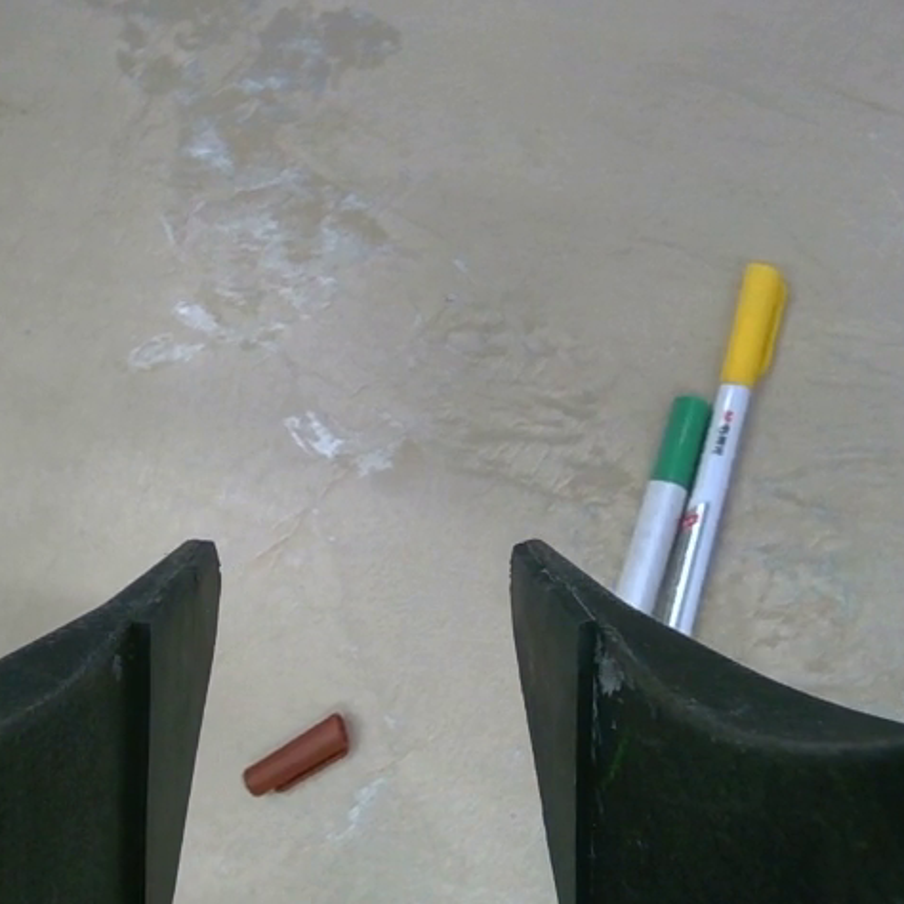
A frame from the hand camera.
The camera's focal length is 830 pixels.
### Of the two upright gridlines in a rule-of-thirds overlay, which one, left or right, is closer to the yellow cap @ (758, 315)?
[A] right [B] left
A

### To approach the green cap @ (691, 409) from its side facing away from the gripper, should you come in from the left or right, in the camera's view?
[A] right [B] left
A

